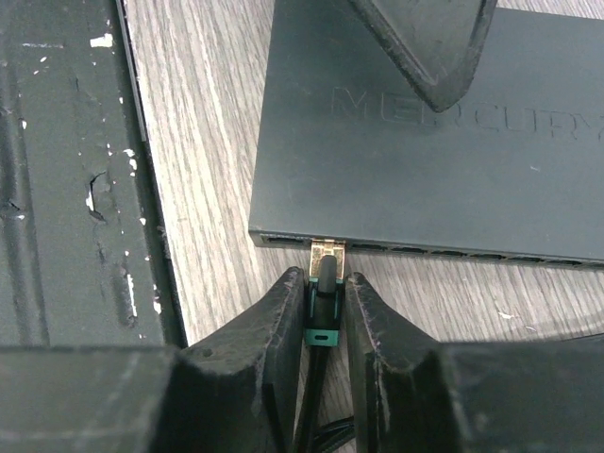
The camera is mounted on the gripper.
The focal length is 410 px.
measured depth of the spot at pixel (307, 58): 5.8 inches
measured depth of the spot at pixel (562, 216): 5.3 inches
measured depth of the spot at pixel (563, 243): 5.2 inches
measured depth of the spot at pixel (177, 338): 5.8 inches
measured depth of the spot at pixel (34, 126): 6.6 inches
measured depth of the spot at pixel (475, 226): 5.3 inches
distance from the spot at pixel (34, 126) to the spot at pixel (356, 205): 5.1 inches
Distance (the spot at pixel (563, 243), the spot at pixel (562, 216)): 0.4 inches
